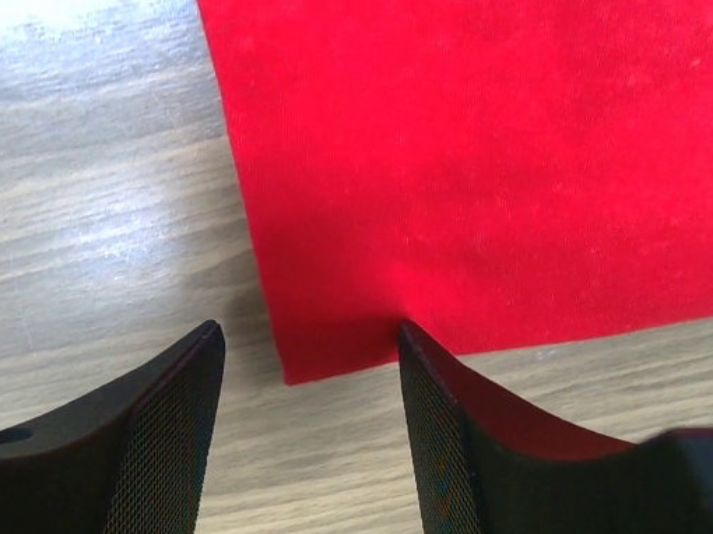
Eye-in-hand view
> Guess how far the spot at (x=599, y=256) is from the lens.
156 millimeters, roughly.
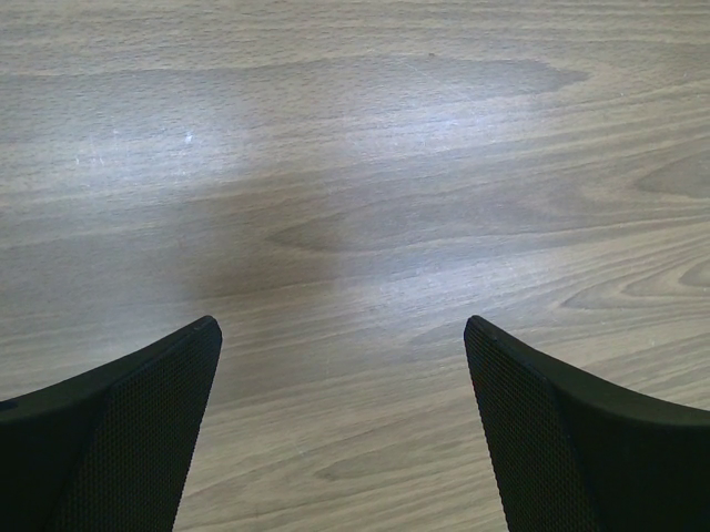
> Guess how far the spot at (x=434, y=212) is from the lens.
231 millimeters, roughly.
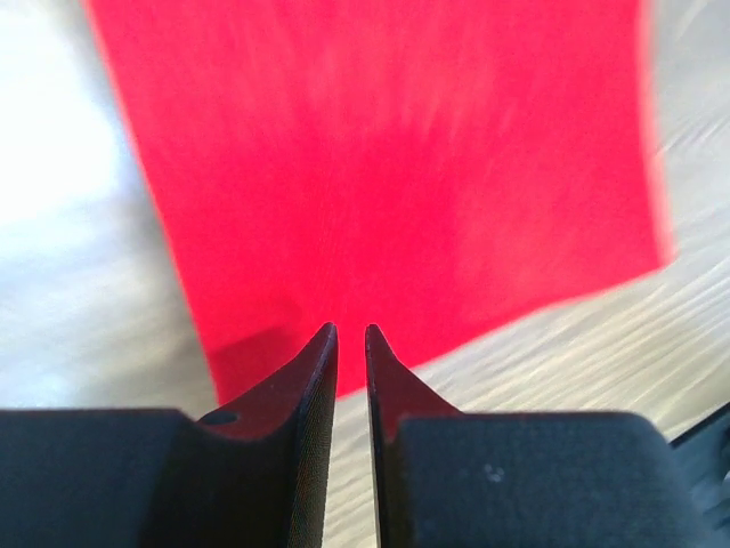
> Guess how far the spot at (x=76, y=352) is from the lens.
154 millimeters, roughly.
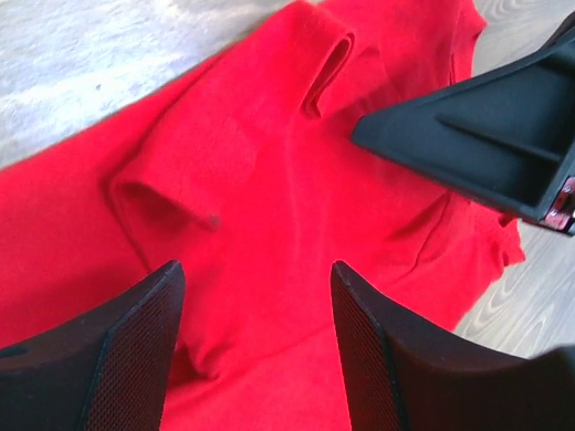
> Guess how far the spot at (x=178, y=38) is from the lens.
179 millimeters, roughly.
